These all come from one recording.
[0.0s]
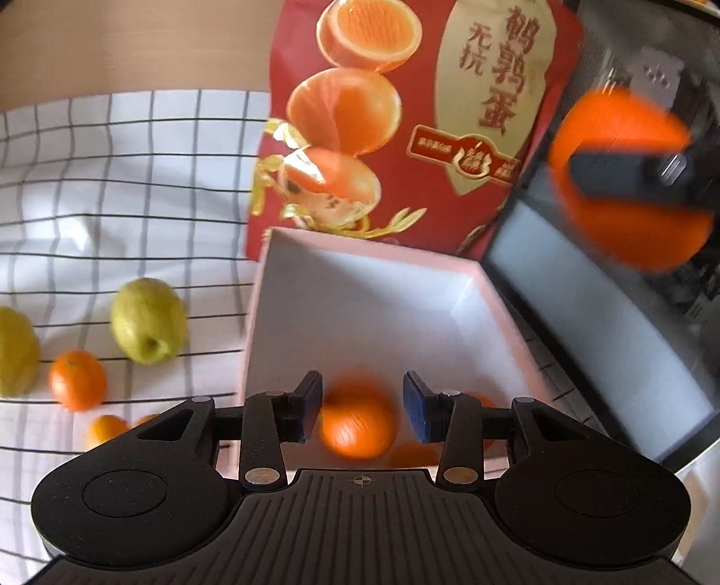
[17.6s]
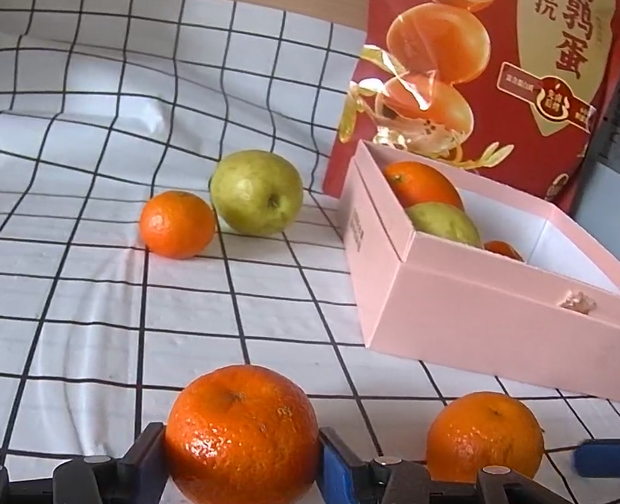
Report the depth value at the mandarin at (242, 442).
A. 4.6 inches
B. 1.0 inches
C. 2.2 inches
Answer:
A
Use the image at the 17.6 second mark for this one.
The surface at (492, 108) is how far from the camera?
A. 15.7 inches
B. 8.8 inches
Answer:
A
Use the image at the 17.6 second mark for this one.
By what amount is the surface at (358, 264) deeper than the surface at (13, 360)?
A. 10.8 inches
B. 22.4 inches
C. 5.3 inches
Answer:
C
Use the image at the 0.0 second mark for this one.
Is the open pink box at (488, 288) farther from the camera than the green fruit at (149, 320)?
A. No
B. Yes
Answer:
B
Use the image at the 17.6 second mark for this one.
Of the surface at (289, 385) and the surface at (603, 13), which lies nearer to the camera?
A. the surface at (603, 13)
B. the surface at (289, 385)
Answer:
B
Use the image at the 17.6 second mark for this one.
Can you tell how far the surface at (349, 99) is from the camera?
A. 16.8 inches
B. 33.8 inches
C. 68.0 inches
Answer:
A
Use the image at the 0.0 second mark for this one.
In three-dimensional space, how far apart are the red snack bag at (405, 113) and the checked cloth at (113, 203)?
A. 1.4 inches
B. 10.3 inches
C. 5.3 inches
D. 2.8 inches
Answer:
B
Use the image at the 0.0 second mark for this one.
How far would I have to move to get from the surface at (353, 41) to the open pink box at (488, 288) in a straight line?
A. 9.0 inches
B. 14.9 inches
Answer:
A
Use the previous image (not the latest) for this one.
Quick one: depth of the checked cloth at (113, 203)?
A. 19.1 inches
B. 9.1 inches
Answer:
B
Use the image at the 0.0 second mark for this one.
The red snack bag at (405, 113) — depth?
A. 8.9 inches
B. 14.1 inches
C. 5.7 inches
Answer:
A
